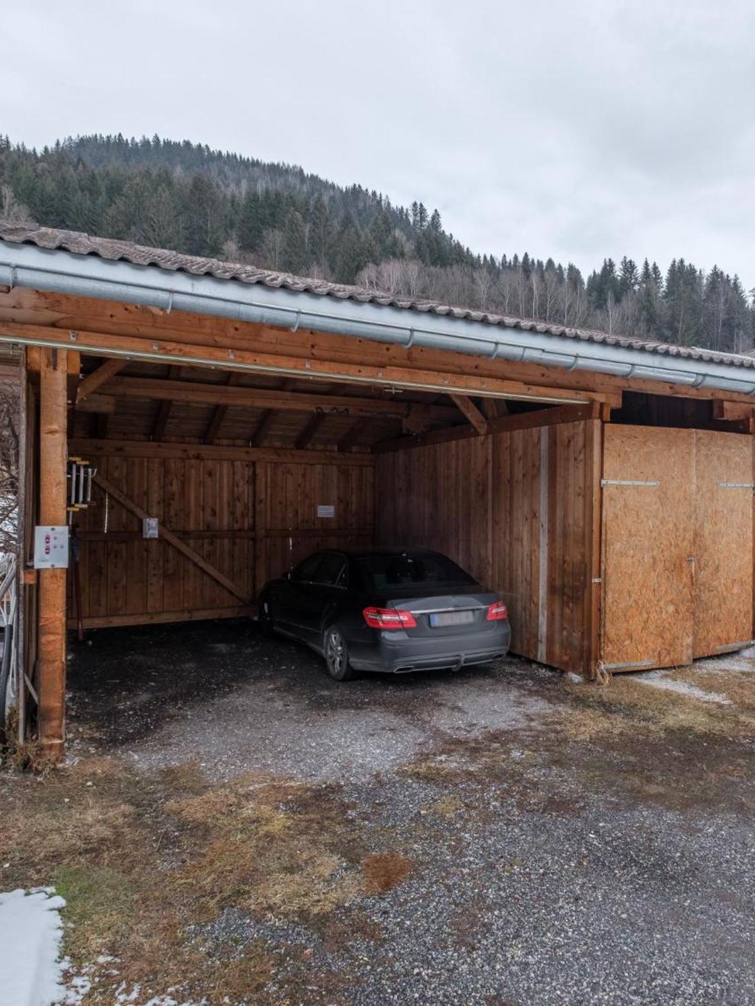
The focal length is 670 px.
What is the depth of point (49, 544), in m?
4.508
